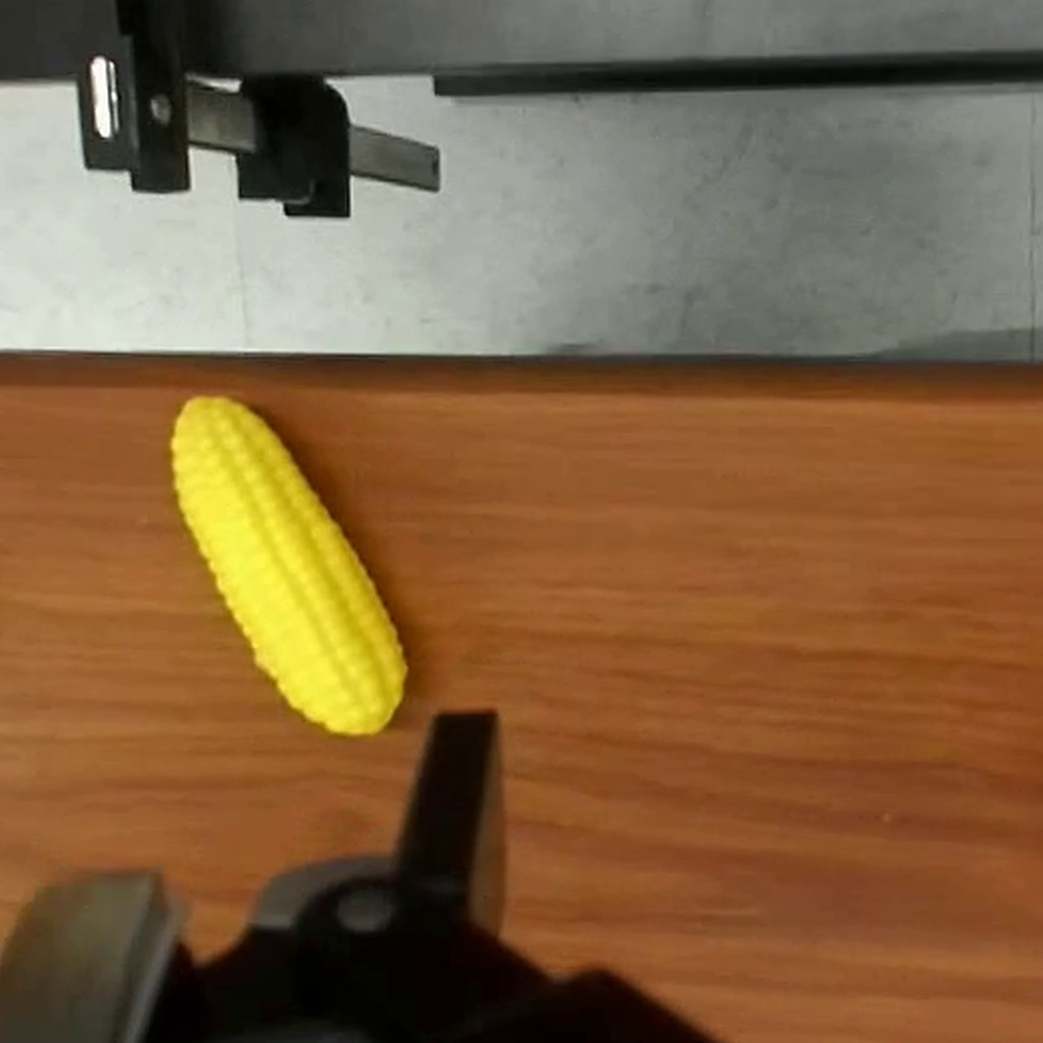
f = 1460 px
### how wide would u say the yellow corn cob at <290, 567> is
3.3 cm wide.

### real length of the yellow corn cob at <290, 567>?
9.3 cm, roughly.

